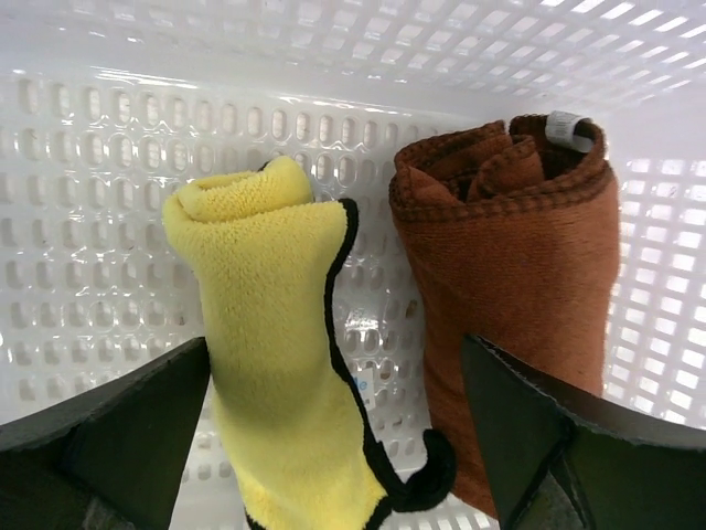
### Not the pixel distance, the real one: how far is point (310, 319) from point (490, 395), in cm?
5.9 cm

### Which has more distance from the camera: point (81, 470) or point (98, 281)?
point (98, 281)

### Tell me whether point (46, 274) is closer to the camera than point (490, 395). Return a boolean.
false

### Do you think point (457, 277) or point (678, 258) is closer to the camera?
point (457, 277)

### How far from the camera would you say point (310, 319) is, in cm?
13.8 cm

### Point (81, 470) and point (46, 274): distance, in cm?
11.0 cm

